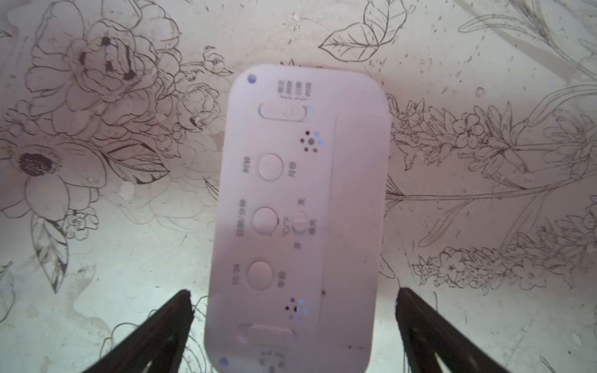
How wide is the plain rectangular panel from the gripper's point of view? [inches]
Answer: 1.0 inches
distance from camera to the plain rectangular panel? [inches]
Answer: 3.8 inches
